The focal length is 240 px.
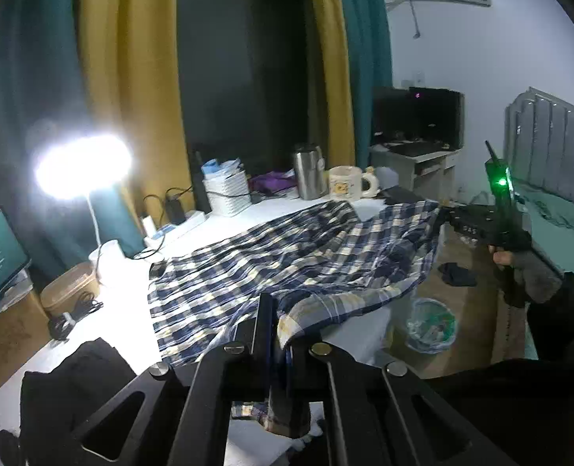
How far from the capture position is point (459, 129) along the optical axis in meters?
1.35

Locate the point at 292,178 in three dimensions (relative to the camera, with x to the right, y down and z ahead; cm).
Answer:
(2.0, -17.7, 77.3)

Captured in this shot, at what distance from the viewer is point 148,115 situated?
19.05 inches

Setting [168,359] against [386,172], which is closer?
[168,359]

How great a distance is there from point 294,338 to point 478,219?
303 mm

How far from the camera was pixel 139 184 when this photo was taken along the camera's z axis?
555 mm

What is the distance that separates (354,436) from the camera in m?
0.04

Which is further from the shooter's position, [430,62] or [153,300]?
[430,62]

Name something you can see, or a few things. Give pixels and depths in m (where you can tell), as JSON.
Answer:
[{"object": "bright lamp", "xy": [81, 163], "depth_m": 0.303}, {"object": "black garment", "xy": [69, 376]}, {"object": "floor bin", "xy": [430, 329], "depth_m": 0.738}, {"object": "green light", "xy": [500, 183]}]

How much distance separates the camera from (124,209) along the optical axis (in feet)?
1.60

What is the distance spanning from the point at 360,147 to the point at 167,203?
0.88 meters

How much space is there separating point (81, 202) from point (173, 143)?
29.3cm

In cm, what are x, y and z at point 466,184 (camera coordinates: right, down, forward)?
(159.1, -43.5, 166.7)

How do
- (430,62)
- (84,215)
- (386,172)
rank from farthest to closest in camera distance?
(430,62) → (386,172) → (84,215)

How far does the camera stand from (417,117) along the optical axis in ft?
5.03

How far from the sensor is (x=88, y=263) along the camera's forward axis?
44.1 centimetres

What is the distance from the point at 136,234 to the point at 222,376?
24.61 inches

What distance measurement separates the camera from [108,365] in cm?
25.6
